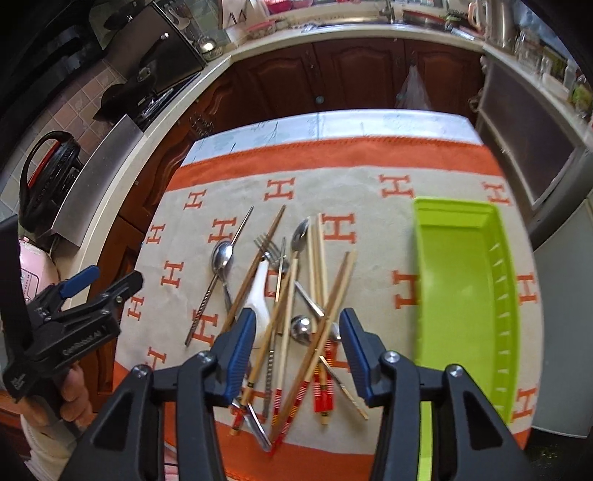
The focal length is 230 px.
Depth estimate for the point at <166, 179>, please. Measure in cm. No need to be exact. about 54 cm
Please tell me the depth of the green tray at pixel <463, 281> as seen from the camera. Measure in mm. about 211 mm
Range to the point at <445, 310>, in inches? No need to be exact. about 8 in
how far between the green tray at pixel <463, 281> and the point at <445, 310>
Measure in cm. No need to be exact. about 4 cm
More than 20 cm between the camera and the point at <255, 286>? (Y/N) Y
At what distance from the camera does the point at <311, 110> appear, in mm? about 912 mm
